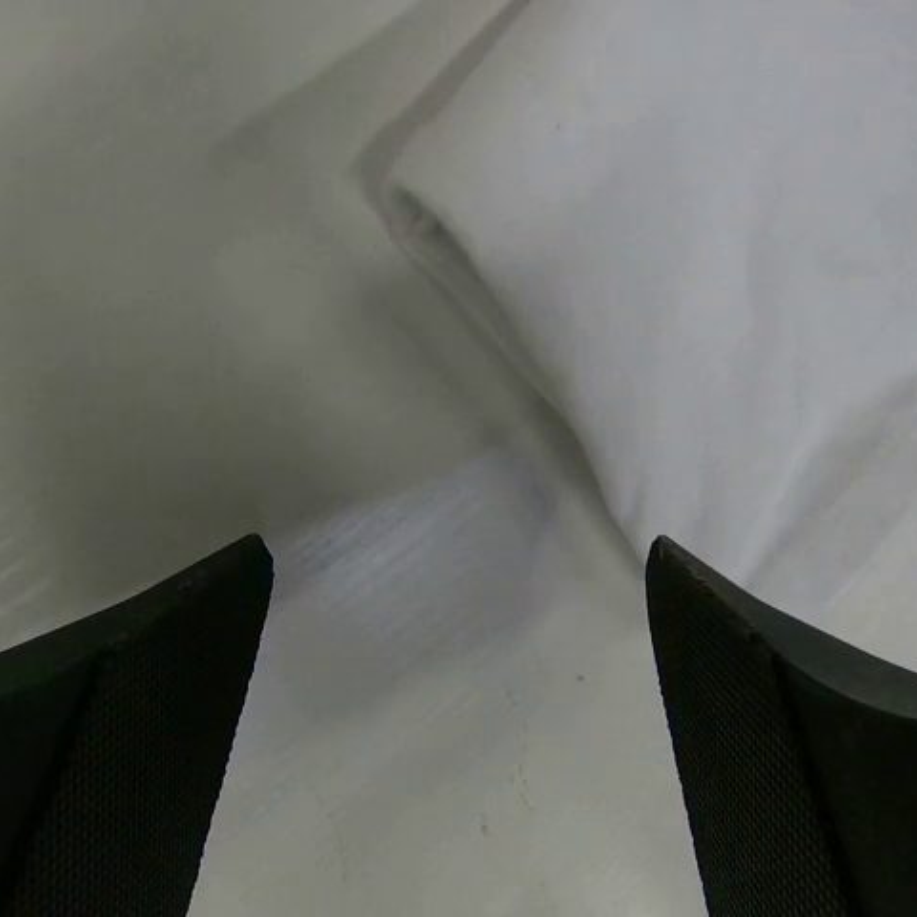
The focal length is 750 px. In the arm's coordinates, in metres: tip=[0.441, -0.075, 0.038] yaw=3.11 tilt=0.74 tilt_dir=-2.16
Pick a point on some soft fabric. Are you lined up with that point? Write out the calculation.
Soft fabric: at (765, 234)
Going straight down, the gripper lands at: (414, 515)
Offset right in the picture ≈ 0.092 m
Offset up in the picture ≈ 0.063 m
Picture right, in the arm's axes = (cos(yaw), sin(yaw)) = (cos(3.11), sin(3.11)) = (-1.000, 0.032)
Picture up, in the arm's axes = (-sin(yaw), cos(yaw)) = (-0.032, -1.000)
Move = offset right * picture right + offset up * picture up = 0.092 * (-1.000, 0.032) + 0.063 * (-0.032, -1.000) = (-0.094, -0.060) m
Goal = tip + move = (0.441, -0.075) + (-0.094, -0.060) = (0.347, -0.135) m
Distance to move = sqrt((-0.094)^2 + (-0.060)^2) = 0.112 m
Lined up (within 0.02 m)? 0.112 >= 0.02, so no
